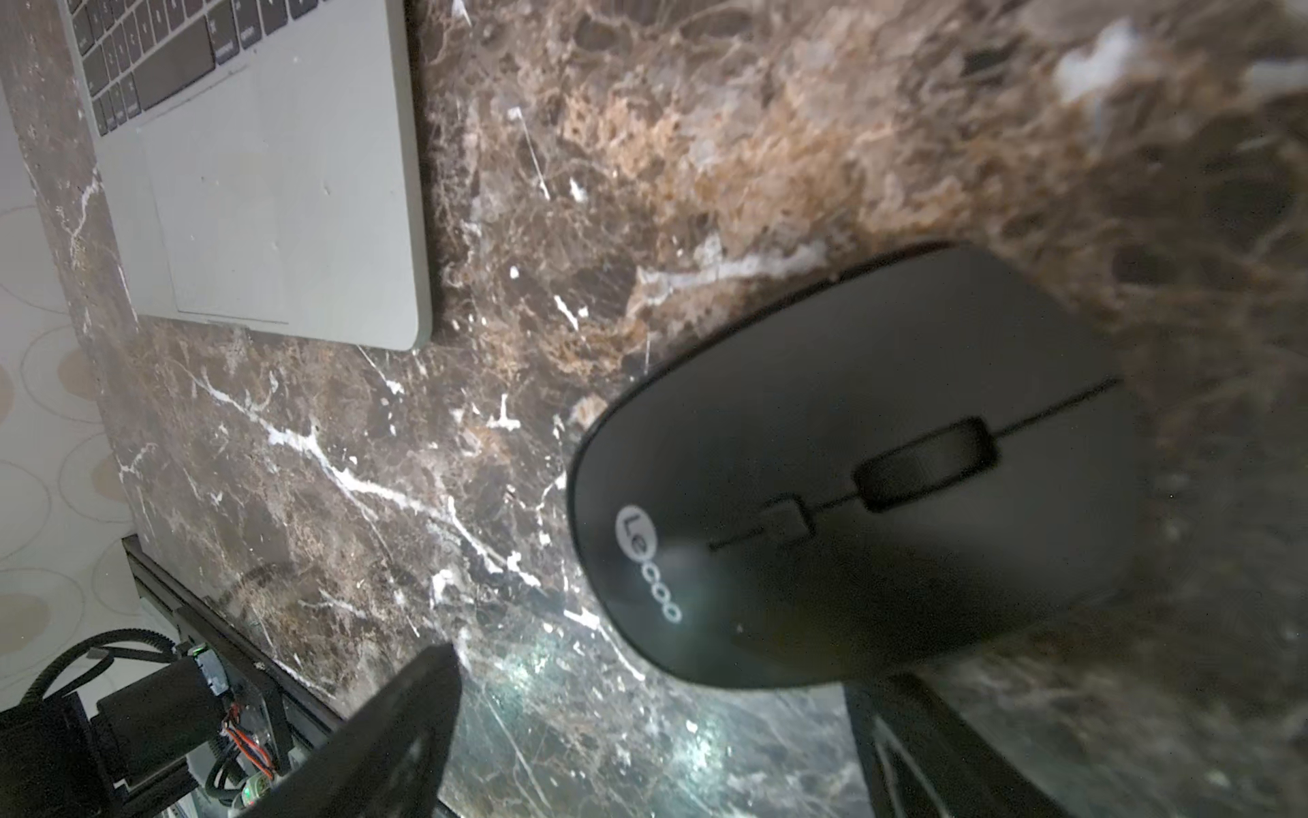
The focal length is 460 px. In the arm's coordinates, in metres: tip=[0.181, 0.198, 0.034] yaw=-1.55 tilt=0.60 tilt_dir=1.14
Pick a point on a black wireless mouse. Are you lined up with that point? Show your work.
Black wireless mouse: at (855, 492)
Where the gripper would land if it went straight down: (705, 604)
Offset right in the image ≈ 0.035 m
Offset up in the image ≈ 0.044 m
Image right, in the arm's axes = (cos(yaw), sin(yaw)) = (cos(-1.55), sin(-1.55)) = (0.021, -1.000)
Image up, in the arm's axes = (-sin(yaw), cos(yaw)) = (1.000, 0.021)
Move = offset right * image right + offset up * image up = 0.035 * (0.021, -1.000) + 0.044 * (1.000, 0.021) = (0.045, -0.034) m
New position = tip + move = (0.181, 0.198) + (0.045, -0.034) = (0.226, 0.164) m
Distance to move = sqrt(0.045^2 + (-0.034)^2) = 0.056 m
Lined up (within 0.02 m)? 0.056 >= 0.02, so no
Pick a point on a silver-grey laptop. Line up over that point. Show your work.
Silver-grey laptop: at (247, 103)
Where the gripper would land if it went straight down: (705, 604)
Offset right in the image ≈ -0.183 m
Offset up in the image ≈ 0.134 m
Image right, in the arm's axes = (cos(yaw), sin(yaw)) = (cos(-1.55), sin(-1.55)) = (0.021, -1.000)
Image up, in the arm's axes = (-sin(yaw), cos(yaw)) = (1.000, 0.021)
Move = offset right * image right + offset up * image up = -0.183 * (0.021, -1.000) + 0.134 * (1.000, 0.021) = (0.130, 0.186) m
New position = tip + move = (0.181, 0.198) + (0.130, 0.186) = (0.311, 0.384) m
Distance to move = sqrt(0.130^2 + 0.186^2) = 0.227 m
Already lined up (within 0.02 m)? 0.227 >= 0.02, so no
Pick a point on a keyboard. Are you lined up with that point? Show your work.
Keyboard: at (147, 43)
Where the gripper would land if it went straight down: (705, 604)
Offset right in the image ≈ -0.271 m
Offset up in the image ≈ 0.171 m
Image right, in the arm's axes = (cos(yaw), sin(yaw)) = (cos(-1.55), sin(-1.55)) = (0.021, -1.000)
Image up, in the arm's axes = (-sin(yaw), cos(yaw)) = (1.000, 0.021)
Move = offset right * image right + offset up * image up = -0.271 * (0.021, -1.000) + 0.171 * (1.000, 0.021) = (0.165, 0.275) m
New position = tip + move = (0.181, 0.198) + (0.165, 0.275) = (0.346, 0.473) m
Distance to move = sqrt(0.165^2 + 0.275^2) = 0.321 m
Lined up (within 0.02 m)? 0.321 >= 0.02, so no
